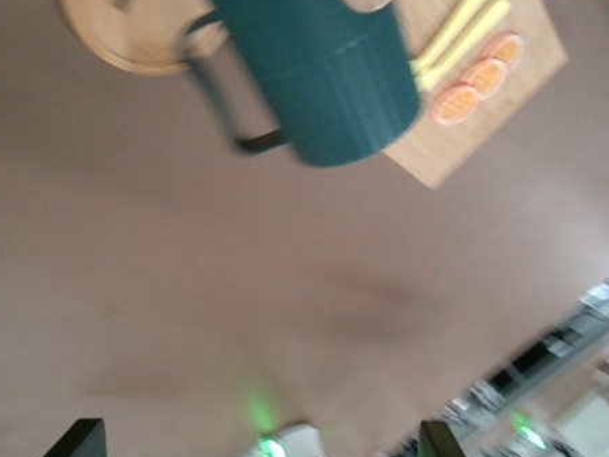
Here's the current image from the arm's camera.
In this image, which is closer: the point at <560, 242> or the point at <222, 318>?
The point at <222, 318> is in front.
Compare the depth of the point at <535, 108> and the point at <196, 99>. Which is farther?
The point at <535, 108> is farther.
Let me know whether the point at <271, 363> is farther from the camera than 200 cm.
nope
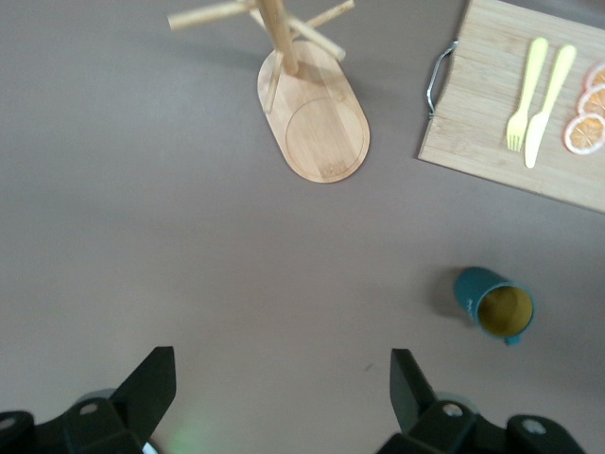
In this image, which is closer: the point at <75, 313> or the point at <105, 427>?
The point at <105, 427> is in front.
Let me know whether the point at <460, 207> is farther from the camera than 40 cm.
yep
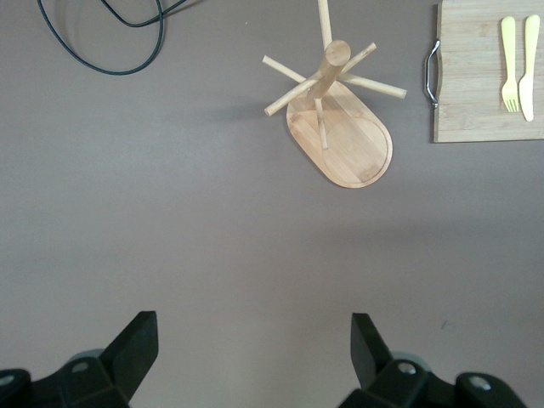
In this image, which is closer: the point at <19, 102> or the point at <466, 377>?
The point at <466, 377> is in front.
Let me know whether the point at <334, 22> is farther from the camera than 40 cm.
yep
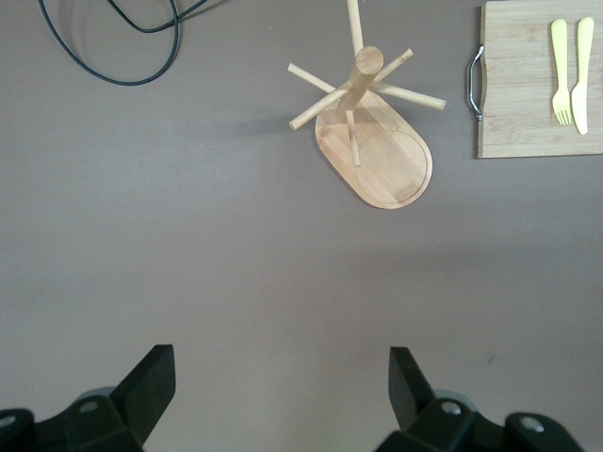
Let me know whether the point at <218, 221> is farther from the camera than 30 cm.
yep
